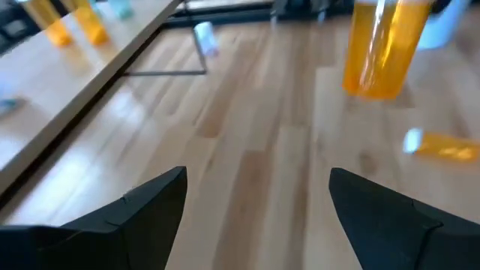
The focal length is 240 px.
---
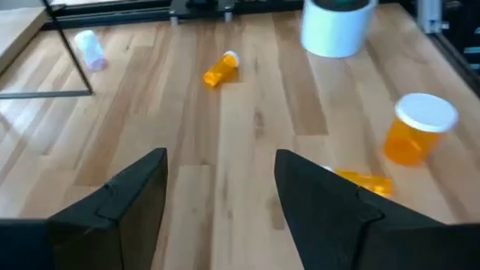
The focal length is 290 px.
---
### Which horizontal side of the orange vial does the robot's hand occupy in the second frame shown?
left

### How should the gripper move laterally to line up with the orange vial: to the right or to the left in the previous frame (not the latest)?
right

